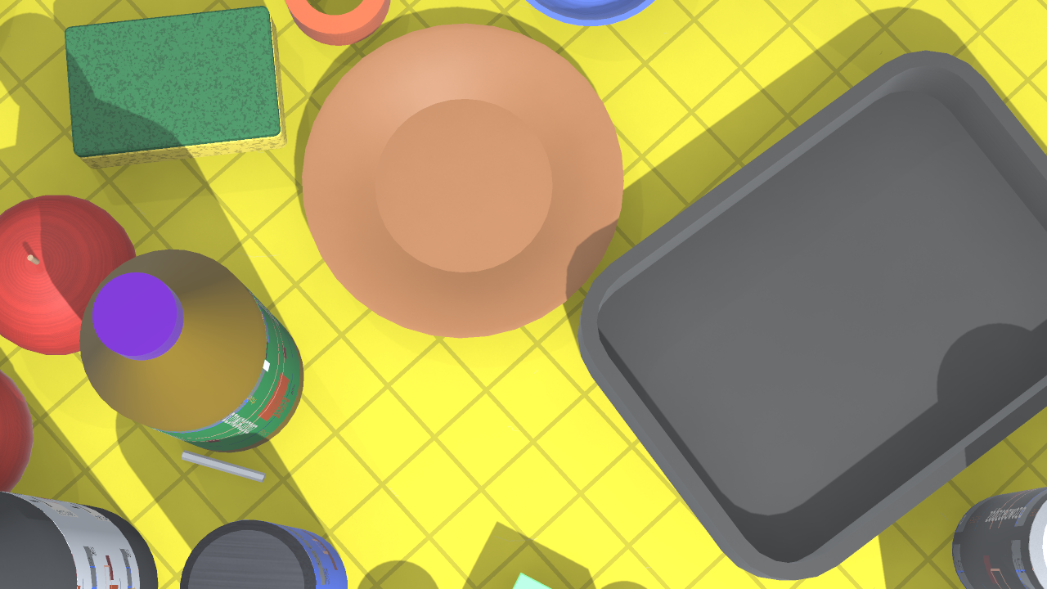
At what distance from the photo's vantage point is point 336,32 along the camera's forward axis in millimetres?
838

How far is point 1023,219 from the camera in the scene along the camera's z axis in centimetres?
84.0

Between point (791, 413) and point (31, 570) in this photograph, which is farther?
point (791, 413)

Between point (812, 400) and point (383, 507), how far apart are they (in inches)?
8.12

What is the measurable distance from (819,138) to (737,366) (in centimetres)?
11.4

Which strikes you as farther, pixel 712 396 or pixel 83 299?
pixel 712 396

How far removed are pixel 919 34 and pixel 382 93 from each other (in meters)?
0.261

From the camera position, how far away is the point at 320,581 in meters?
0.702

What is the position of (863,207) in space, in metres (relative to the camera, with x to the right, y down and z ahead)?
(0.162, -0.041, 0.841)

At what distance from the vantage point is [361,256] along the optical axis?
827mm

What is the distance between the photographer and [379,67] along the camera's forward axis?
83.8cm

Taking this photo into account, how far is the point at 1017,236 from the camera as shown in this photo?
83.9cm

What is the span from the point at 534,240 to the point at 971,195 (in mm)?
209

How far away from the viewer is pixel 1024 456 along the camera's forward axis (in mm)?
825

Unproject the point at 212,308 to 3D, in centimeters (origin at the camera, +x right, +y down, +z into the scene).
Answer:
(-11.7, 0.5, 66.7)

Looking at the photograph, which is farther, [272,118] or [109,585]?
[272,118]

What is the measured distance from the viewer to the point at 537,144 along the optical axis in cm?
84.5
